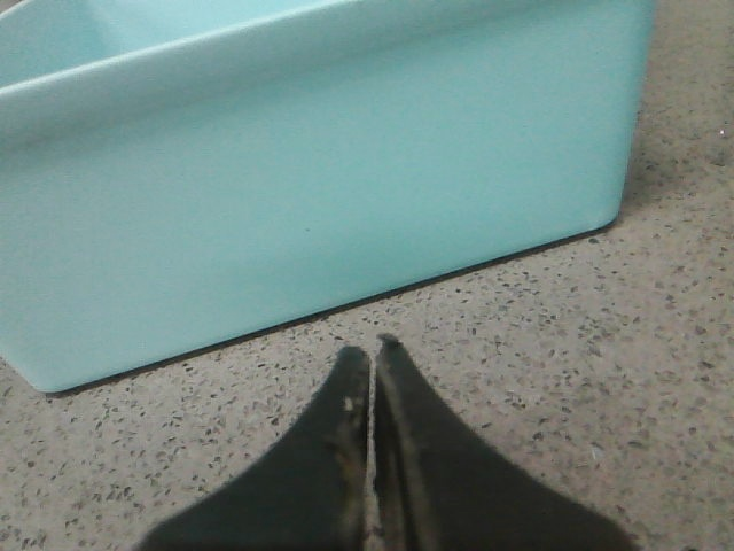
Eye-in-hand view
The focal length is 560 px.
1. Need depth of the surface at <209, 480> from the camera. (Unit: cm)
Looks like 16.1 centimetres.
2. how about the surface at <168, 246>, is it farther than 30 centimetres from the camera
nope
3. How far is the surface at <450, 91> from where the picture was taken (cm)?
I'd say 16.0 centimetres.
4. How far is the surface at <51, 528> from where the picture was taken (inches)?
Approximately 6.2 inches.
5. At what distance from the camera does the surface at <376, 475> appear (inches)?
The depth is 3.9 inches.
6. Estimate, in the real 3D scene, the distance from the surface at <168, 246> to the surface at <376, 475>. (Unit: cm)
Somewhere around 10.0 centimetres.
